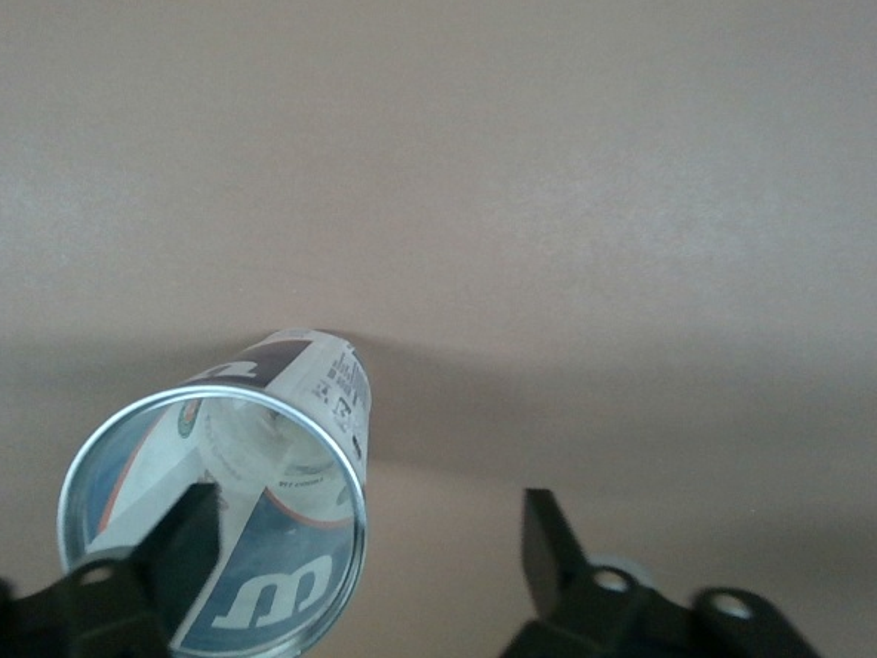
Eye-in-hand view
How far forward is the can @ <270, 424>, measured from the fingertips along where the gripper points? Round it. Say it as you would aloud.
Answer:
Thirteen centimetres
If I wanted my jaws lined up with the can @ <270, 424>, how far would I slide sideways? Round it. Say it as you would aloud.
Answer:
Left: six centimetres
